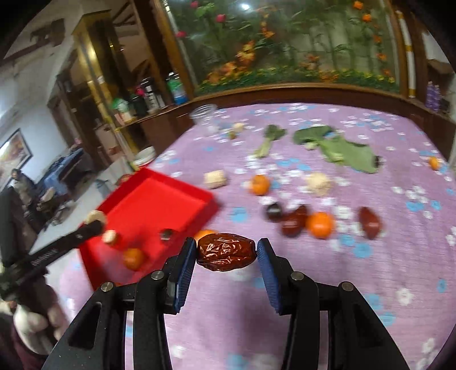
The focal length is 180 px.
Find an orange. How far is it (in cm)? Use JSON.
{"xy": [320, 222], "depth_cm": 18.1}
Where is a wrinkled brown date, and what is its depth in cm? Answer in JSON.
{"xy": [221, 252], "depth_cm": 11.5}
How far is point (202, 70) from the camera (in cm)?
119.7
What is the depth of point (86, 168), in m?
3.05
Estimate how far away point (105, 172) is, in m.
2.86
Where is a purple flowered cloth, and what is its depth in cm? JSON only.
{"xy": [227, 326], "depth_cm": 14.5}
